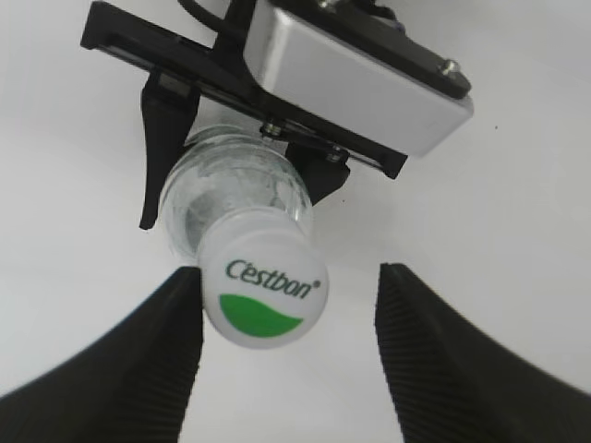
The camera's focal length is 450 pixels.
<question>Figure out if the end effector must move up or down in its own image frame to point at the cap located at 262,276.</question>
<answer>up</answer>
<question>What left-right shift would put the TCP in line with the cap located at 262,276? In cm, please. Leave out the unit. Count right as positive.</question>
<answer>-0.7</answer>
